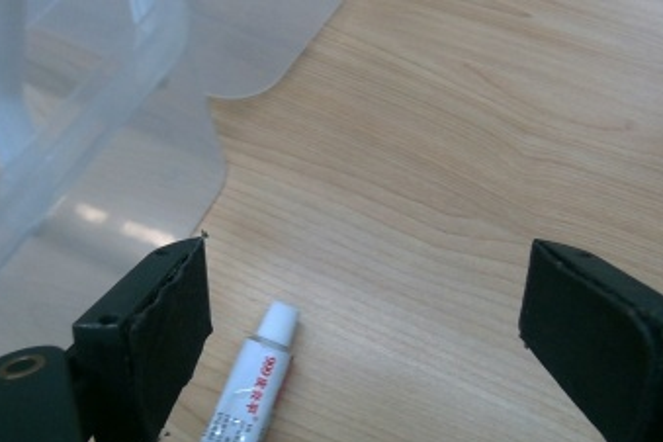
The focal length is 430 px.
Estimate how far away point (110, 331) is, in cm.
6.2
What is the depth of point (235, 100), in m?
0.243
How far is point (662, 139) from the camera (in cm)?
23.4
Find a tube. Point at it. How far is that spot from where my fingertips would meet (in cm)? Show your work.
Where the fingertips would meet: pixel (361, 259), depth: about 11.2 cm
Tube: pixel (247, 401), depth: about 16.1 cm
Ahead = object depth - fingertip depth = 16.1 - 11.2 = 4.9 cm
Right of the fingertips: about -3.9 cm
Down from the fingertips: about 5.7 cm
Straight-line distance = sqrt(ahead^2 + right^2 + down^2) = sqrt(4.9^2 + (-3.9)^2 + 5.7^2) = 8.5 cm
